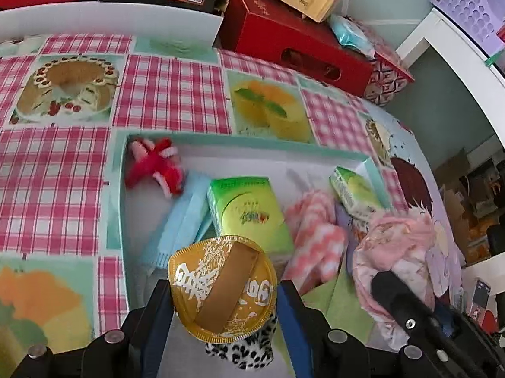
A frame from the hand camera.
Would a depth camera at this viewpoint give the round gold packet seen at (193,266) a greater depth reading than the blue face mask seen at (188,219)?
no
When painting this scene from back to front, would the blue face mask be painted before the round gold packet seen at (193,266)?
yes
